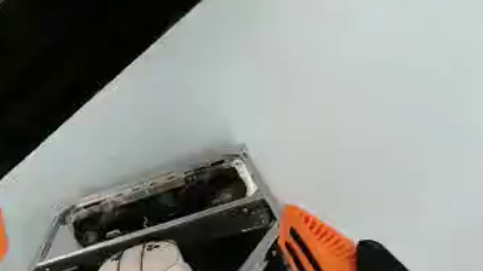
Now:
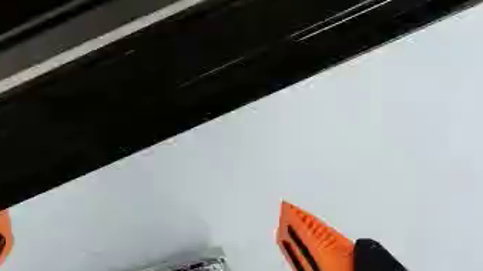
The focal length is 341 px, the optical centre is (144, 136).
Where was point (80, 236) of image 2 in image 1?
[99, 140]
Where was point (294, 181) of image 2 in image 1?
[322, 69]
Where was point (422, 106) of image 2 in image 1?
out of view
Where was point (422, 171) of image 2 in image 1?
[469, 50]
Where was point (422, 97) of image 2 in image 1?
out of view
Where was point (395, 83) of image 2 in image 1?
out of view
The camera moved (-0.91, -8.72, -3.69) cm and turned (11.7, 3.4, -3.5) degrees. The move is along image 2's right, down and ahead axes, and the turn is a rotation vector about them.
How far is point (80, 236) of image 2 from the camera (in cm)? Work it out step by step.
Same point in image 1: (99, 140)
Lens distortion: small
Corrected for the turn = (99, 140) rotated by (-11.7, -3.4, 3.5) degrees = (75, 208)
Shift in y = 208 − 236 = -28 px
Pixels from centre = 208 − 136 = 72 px
Depth = (focal length × move down − pixels from centre × move ahead) ÷ shift = (341 × (-8.72) − 72 × (-3.69)) ÷ (-28) = (-2973.52 − (-265.68)) ÷ (-28) = -2707.84 ÷ (-28) = 96.7 cm
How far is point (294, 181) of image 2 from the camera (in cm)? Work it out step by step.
Same point in image 1: (322, 69)
Lens distortion: small
Corrected for the turn = (322, 69) rotated by (-11.7, -3.4, 3.5) degrees = (296, 150)
Shift in y = 150 − 181 = -31 px
Pixels from centre = 150 − 136 = 14 px
Depth = (focal length × move down − pixels from centre × move ahead) ÷ shift = (341 × (-8.72) − 14 × (-3.69)) ÷ (-31) = (-2973.52 − (-51.66)) ÷ (-31) = -2921.86 ÷ (-31) = 94.3 cm
